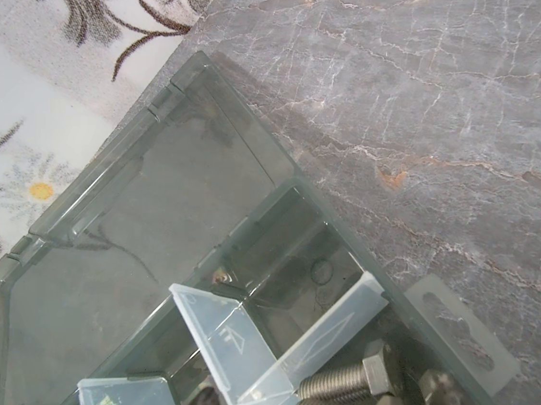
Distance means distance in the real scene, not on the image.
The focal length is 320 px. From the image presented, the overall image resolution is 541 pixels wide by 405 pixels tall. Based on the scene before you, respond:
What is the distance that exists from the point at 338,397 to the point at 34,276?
31.8 cm

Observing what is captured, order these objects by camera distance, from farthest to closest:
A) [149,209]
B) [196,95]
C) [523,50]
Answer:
1. [196,95]
2. [149,209]
3. [523,50]

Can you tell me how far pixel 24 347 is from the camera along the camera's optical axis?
12.24 inches

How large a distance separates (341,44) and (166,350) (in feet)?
0.76

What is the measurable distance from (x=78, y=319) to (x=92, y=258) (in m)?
0.05

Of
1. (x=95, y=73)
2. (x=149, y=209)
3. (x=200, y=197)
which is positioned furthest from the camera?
(x=95, y=73)

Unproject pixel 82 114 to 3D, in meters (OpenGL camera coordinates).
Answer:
(-0.197, 0.087, -0.393)

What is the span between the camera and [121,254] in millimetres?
291

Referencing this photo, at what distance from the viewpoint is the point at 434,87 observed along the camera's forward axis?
0.19 m

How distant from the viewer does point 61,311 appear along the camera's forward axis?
30.4cm

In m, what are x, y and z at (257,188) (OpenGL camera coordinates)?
(-0.007, 0.009, -0.239)

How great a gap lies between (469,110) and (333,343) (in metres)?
0.15

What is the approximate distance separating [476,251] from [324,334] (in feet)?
0.29

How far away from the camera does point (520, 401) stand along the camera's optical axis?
12.0 centimetres

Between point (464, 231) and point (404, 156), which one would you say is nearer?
point (464, 231)

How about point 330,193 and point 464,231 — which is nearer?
point 464,231

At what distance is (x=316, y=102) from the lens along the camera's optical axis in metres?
0.24

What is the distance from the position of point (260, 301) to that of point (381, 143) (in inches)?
4.71

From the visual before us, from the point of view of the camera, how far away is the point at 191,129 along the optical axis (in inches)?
11.91

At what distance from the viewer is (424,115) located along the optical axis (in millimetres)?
191

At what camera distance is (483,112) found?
0.565 ft

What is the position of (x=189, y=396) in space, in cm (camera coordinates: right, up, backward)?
(-4.8, -11.2, -20.4)

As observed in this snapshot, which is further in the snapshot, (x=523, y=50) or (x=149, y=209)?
(x=149, y=209)
